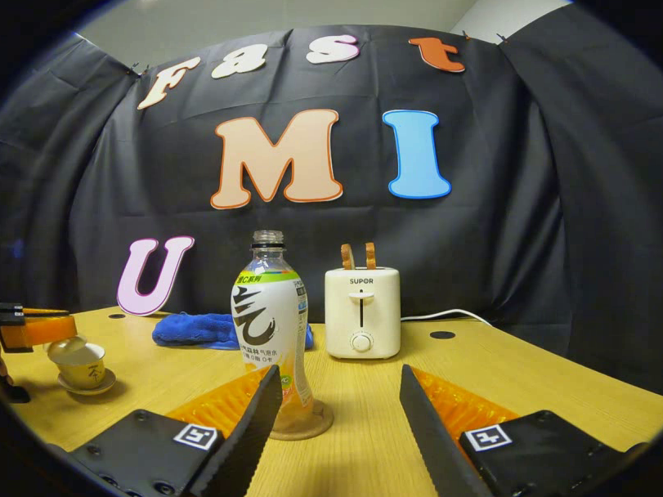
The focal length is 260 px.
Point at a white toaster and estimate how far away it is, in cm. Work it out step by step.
Position in the image: (364, 301)
Endpoints: (324, 313), (400, 313)
Size in the image = 400 - 324 = 76 px
True size ≈ 12.1 cm
Distance from the camera = focal length × true size / size in the image = 260 × 12.1 / 76 = 41.4 cm
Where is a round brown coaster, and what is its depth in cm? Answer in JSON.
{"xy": [309, 427], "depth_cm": 20.1}
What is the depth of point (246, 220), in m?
0.69
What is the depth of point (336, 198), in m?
0.67
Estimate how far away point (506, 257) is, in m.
0.60
